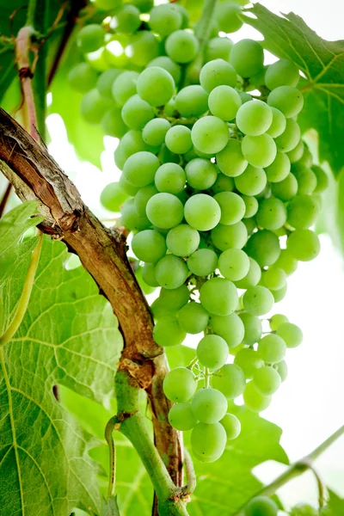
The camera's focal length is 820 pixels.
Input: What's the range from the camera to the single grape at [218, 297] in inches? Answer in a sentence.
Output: The distance from the camera to the single grape at [218, 297] comes out to 12.7 inches.
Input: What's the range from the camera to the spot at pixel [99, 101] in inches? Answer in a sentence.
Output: The distance from the camera to the spot at pixel [99, 101] comes out to 16.4 inches.
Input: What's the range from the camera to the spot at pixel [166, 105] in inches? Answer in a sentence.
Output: The distance from the camera to the spot at pixel [166, 105] comes out to 14.2 inches.
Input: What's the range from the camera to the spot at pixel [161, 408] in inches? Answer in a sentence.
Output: The distance from the camera to the spot at pixel [161, 408] comes out to 13.8 inches.
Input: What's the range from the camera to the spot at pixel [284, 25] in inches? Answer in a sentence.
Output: The distance from the camera to the spot at pixel [284, 25] comes out to 14.0 inches.
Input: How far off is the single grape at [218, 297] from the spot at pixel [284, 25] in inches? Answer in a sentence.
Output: The direct distance between the spot at pixel [284, 25] and the single grape at [218, 297] works out to 4.9 inches.
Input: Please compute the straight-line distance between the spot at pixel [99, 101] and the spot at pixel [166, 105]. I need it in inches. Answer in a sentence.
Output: The distance from the spot at pixel [99, 101] to the spot at pixel [166, 105] is 2.6 inches.
